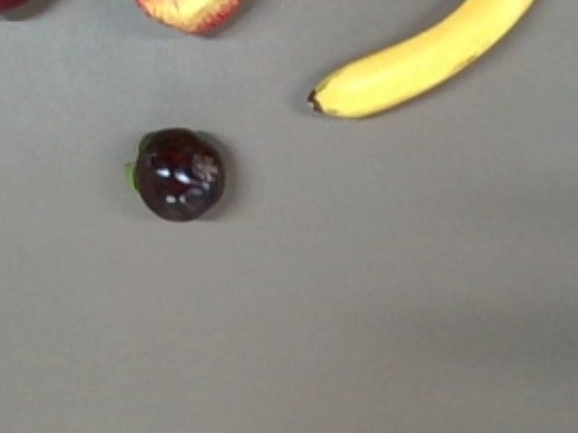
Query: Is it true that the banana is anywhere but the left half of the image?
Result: Yes.
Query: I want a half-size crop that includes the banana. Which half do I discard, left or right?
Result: Left.
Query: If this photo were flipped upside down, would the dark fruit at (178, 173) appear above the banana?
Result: Yes.
